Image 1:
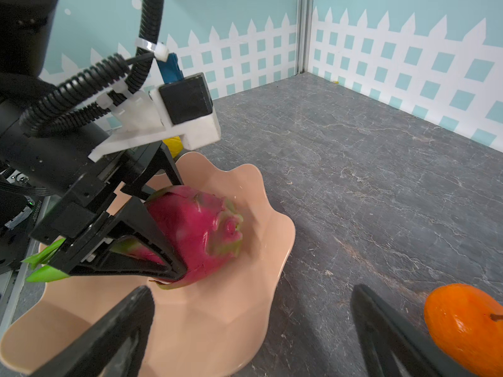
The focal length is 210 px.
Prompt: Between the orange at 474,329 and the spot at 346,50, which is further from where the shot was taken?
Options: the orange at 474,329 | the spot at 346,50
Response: the spot at 346,50

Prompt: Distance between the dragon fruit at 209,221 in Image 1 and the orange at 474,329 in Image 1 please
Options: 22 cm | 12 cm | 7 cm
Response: 22 cm

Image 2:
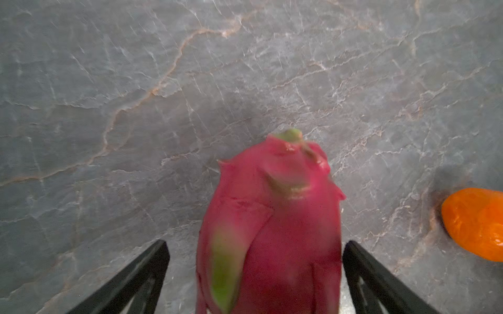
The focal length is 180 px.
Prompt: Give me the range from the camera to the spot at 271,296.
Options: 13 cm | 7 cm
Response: 7 cm

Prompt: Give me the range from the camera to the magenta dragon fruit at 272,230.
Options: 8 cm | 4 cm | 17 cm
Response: 8 cm

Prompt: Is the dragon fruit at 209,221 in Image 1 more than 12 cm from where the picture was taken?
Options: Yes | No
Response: Yes

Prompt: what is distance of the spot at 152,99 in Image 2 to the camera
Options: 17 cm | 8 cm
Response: 17 cm

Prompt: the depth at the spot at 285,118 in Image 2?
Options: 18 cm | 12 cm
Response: 18 cm

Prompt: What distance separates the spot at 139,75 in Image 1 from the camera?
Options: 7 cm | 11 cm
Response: 11 cm

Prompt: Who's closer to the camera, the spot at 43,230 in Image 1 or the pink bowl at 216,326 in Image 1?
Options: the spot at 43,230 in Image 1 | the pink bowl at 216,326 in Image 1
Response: the spot at 43,230 in Image 1

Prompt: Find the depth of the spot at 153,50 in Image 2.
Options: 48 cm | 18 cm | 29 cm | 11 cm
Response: 18 cm

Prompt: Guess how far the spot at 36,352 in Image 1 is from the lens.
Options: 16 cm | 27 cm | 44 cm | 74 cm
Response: 16 cm

